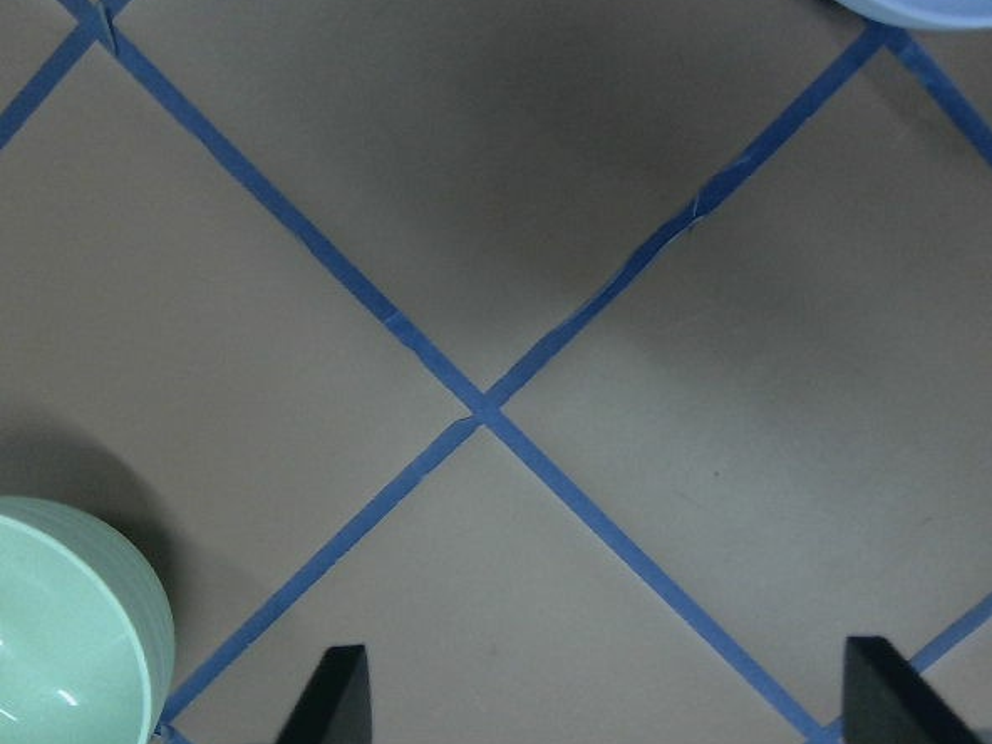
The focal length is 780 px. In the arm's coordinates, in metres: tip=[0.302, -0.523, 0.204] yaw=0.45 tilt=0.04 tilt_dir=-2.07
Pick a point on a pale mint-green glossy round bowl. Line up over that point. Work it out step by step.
Pale mint-green glossy round bowl: pixel (87, 629)
Where the gripper would land: (585, 444)
Offset right in the picture ≈ -0.239 m
Offset up in the picture ≈ -0.086 m
Picture right, in the arm's axes = (cos(yaw), sin(yaw)) = (cos(0.45), sin(0.45)) = (0.900, 0.435)
Picture up, in the arm's axes = (-sin(yaw), cos(yaw)) = (-0.435, 0.900)
Move = offset right × picture right + offset up × picture up = -0.239 × (0.900, 0.435) + (-0.086) × (-0.435, 0.900) = (-0.178, -0.181) m
Target = tip + move = (0.302, -0.523) + (-0.178, -0.181) = (0.124, -0.704) m
Length of the move = √((-0.178)² + (-0.181)²) = 0.254 m
Lined up already (within 0.02 m)? 0.254 ≥ 0.02, so no
